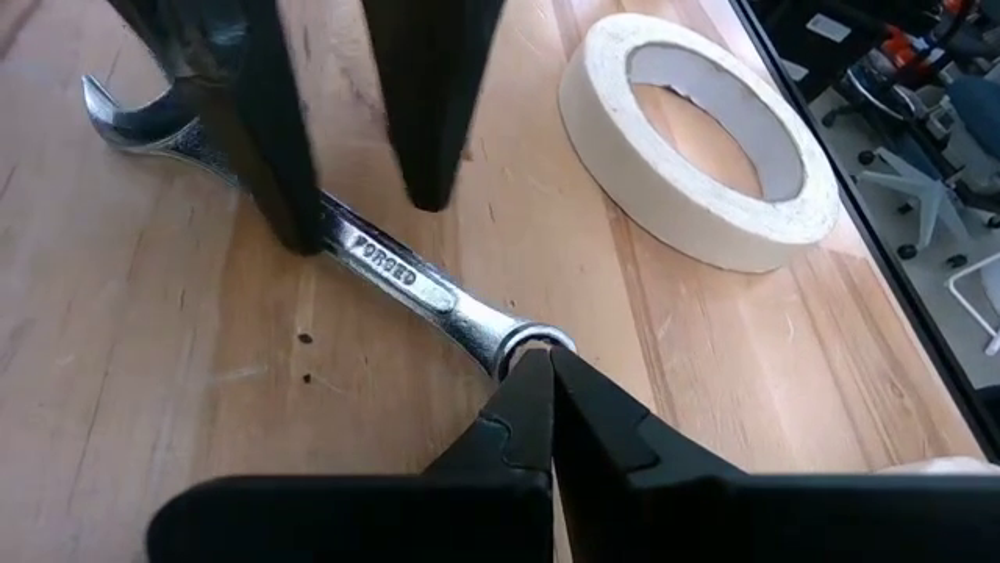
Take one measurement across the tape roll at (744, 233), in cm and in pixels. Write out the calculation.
True size: about 10.2 cm
Edges: (578, 49), (812, 244)
Size in the image = sqrt((812 - 578)^2 + (244 - 49)^2) = 305 px
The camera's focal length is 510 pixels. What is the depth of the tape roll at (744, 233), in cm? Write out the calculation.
Distance = focal length * true size / size in the image = 510 * 10.2 / 305 = 17.1 cm
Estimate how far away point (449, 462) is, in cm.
6.1
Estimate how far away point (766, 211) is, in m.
0.165
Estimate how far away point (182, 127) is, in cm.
10.7
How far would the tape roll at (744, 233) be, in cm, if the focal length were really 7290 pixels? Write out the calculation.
Distance = focal length * true size / size in the image = 7290 * 10.2 / 305 = 243.8 cm
